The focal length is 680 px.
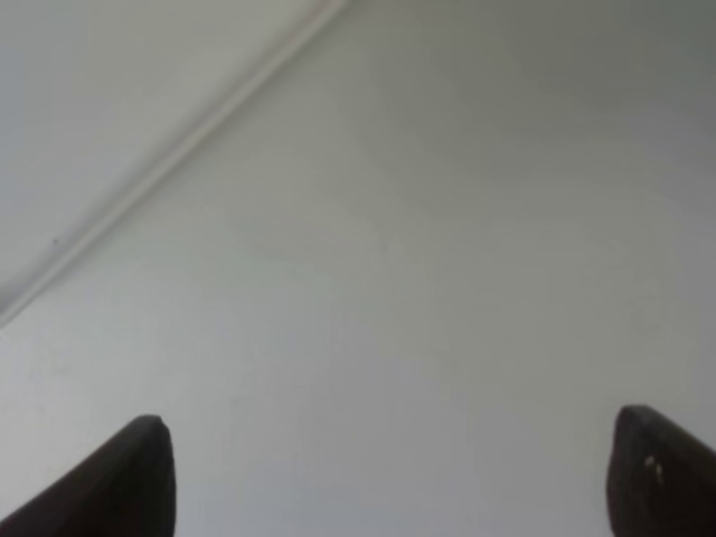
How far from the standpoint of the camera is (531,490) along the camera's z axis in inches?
7.93

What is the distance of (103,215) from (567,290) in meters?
0.12

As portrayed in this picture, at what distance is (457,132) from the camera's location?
17.3 centimetres

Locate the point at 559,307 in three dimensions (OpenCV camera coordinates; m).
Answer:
(0.055, 0.011, 0.185)

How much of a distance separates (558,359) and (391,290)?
50 mm

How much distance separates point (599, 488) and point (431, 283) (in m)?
0.08

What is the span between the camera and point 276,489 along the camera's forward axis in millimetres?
203

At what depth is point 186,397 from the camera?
19.7 cm

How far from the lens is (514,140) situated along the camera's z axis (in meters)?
0.17

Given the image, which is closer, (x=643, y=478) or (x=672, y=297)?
(x=643, y=478)

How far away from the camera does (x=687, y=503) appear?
0.08 meters

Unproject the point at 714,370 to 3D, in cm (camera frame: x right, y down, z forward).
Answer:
(9.9, 2.9, 18.9)

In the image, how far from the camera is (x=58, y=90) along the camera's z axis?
6.64 inches

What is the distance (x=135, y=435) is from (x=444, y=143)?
108 mm

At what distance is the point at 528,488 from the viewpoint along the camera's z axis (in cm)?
20.1

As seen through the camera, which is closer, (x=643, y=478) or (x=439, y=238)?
(x=643, y=478)

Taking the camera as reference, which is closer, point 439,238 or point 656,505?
point 656,505

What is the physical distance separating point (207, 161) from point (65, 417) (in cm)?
8.8

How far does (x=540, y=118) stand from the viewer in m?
0.17

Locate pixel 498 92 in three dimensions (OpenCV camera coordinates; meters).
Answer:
(0.035, -0.043, 0.170)

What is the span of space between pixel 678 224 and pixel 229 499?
0.486ft
